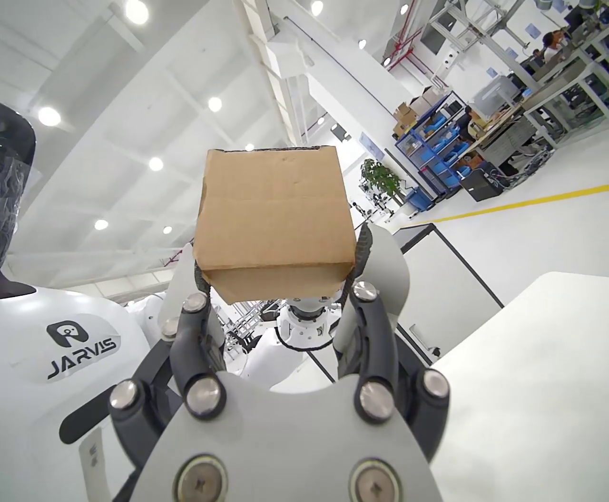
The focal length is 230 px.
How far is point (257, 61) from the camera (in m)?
4.270
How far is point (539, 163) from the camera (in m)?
2.778
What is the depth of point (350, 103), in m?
4.740
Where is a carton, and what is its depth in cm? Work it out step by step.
Position in the image: (274, 214)
Edges: (196, 227), (352, 222)
Size in pixels = sqrt((352 - 196)^2 + (227 - 222)^2) = 156 px
Physical size ≈ 7.7 cm
Depth = focal length * physical size / size in pixels = 230 * 7.7 / 156 = 11.4 cm
